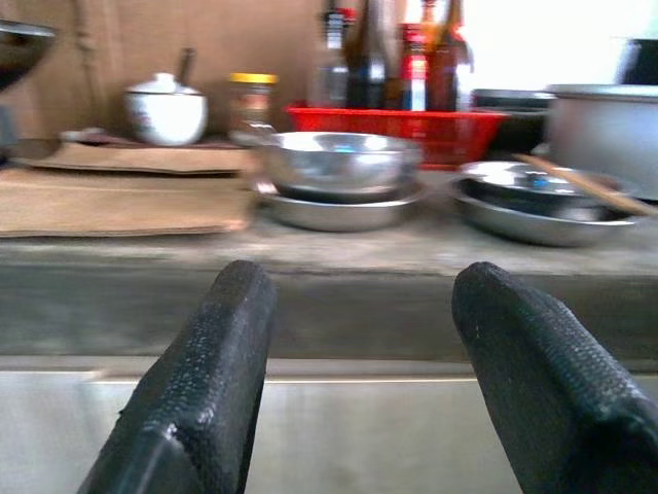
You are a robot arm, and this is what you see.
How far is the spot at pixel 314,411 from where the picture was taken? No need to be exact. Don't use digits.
thirty-two centimetres

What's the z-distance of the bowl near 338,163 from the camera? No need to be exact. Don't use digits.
thirty-two centimetres

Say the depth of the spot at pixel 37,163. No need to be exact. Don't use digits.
forty-seven centimetres

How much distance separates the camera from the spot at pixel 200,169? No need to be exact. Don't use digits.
forty-eight centimetres

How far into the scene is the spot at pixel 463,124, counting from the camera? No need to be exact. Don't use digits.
fifty-seven centimetres

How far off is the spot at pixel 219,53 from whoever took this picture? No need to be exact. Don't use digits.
seventy-two centimetres

